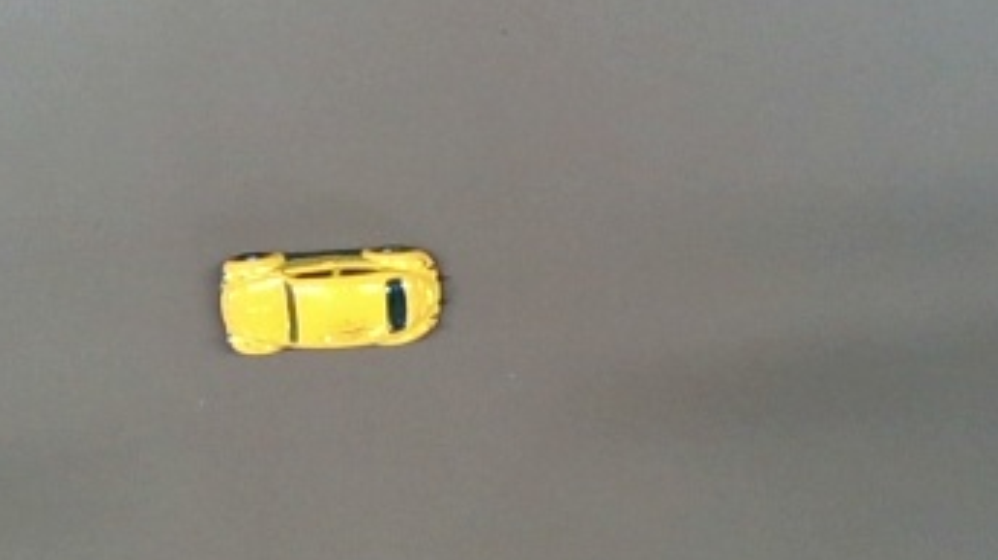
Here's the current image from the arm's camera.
> Set the gripper width for the yellow beetle car: how wide is it? [inches] Reply in plain English.
The yellow beetle car: about 1.8 inches.
> What's the distance to the yellow beetle car from the camera position? [inches] Reply in plain English.
Its depth is about 20.5 inches.
> What's the biggest dimension of the yellow beetle car? [inches] Reply in plain English.
I'd put the yellow beetle car at 4.0 inches.
